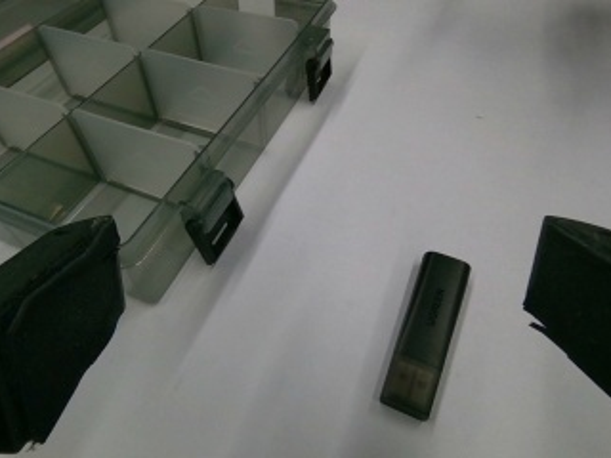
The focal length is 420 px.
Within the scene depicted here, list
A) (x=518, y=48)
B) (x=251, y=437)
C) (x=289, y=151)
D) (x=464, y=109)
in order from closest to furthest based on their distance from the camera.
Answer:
(x=251, y=437), (x=289, y=151), (x=464, y=109), (x=518, y=48)

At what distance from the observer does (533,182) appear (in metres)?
0.203

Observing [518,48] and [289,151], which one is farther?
[518,48]

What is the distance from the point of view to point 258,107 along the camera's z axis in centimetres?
18.2

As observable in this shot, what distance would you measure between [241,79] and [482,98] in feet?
0.478

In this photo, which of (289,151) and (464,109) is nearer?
(289,151)

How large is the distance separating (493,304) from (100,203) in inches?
6.88

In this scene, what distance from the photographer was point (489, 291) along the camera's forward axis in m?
0.166

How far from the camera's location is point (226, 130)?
6.38 inches

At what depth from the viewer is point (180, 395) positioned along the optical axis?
0.454 feet

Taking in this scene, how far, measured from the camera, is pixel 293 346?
150 mm

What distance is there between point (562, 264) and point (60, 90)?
0.257 meters

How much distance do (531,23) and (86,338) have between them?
1.137 feet

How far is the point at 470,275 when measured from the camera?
17.0 cm

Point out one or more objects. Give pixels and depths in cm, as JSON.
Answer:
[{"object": "memory stick", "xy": [424, 334], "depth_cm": 14.5}]

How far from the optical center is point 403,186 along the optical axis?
20.0cm

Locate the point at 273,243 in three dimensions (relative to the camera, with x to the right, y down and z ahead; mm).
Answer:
(-14, 6, 178)

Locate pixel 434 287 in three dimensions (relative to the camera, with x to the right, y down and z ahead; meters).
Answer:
(0.048, 0.022, 0.156)
